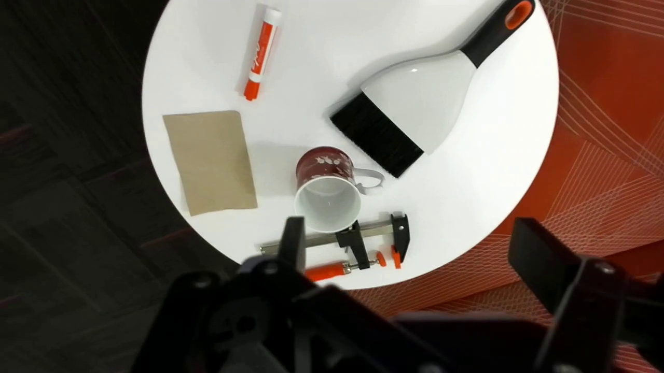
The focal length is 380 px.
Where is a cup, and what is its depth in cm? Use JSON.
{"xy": [328, 201], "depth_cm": 57.4}
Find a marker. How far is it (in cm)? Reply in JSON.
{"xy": [257, 71], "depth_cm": 49.6}
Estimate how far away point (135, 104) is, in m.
1.230
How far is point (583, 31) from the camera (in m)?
0.783
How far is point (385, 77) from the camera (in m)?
0.501
